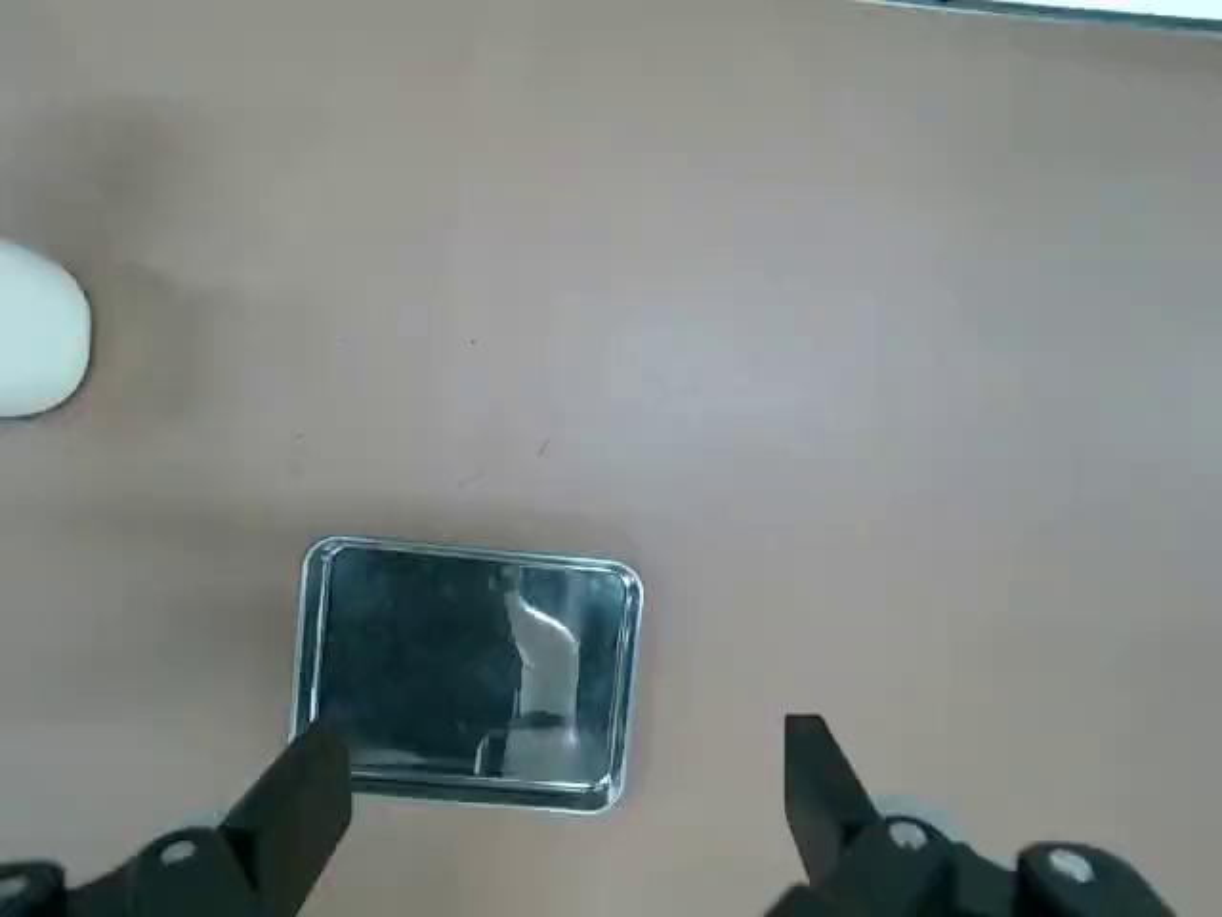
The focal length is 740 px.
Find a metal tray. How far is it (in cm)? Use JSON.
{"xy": [468, 667], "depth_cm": 58.5}
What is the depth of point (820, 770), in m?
0.115
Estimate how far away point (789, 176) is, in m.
0.589
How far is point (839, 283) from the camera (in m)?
0.594
